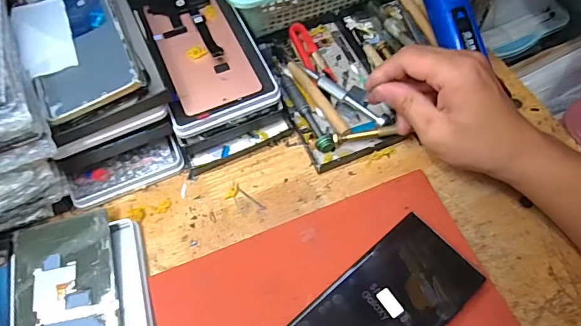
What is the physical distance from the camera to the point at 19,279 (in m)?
0.348

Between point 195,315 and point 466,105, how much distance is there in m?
0.259

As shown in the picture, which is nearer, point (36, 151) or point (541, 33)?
point (36, 151)

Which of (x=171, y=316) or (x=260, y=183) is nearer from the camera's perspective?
(x=171, y=316)

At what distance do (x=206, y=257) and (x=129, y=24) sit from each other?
209 millimetres

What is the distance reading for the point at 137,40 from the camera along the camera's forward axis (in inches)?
14.39

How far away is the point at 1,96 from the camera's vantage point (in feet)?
0.924

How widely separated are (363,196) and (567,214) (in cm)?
15.7

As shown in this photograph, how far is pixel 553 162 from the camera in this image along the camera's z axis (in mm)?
298

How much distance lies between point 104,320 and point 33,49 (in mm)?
225

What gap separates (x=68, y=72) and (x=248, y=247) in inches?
7.84

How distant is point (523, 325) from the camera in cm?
31.7

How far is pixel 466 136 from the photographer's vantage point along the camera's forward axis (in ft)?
1.006

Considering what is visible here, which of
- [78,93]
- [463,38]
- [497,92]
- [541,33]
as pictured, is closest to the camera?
[497,92]

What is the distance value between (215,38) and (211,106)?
0.081 meters

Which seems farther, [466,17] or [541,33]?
[541,33]

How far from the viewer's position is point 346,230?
1.166 feet

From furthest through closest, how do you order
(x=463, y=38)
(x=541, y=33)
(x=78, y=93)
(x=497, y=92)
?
1. (x=541, y=33)
2. (x=463, y=38)
3. (x=78, y=93)
4. (x=497, y=92)

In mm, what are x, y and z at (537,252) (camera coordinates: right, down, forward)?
(205, 75, 343)

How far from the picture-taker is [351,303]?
314 mm

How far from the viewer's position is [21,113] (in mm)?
288

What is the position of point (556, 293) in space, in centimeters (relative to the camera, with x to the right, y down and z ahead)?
(21.1, 10.4, 32.7)

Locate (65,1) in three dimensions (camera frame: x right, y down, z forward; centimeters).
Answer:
(-19.6, -14.1, 38.5)
